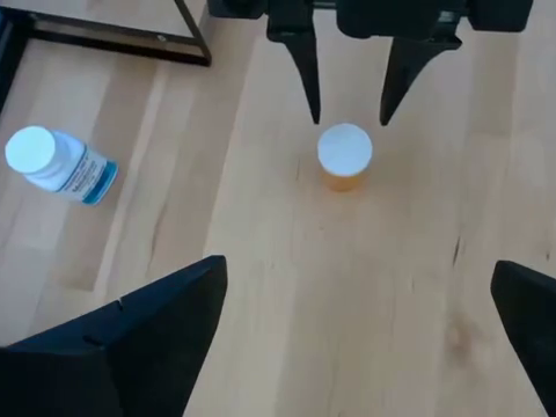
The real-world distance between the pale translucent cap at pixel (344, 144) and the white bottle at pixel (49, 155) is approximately 234 mm.
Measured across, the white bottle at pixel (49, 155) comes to 48 mm.
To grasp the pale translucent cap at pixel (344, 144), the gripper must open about 45 mm.
